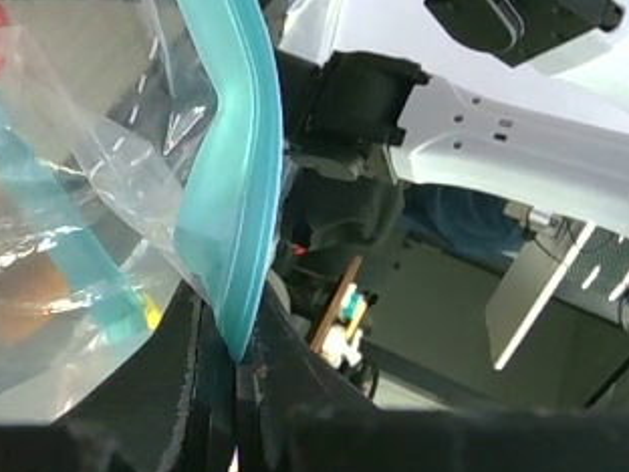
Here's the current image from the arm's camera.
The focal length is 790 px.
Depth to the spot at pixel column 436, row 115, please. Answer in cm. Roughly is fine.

Approx. 53 cm

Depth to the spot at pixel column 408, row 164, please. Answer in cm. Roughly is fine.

Approx. 54 cm

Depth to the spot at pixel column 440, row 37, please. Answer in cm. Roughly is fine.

Approx. 86 cm

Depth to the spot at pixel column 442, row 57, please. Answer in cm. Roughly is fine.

Approx. 88 cm

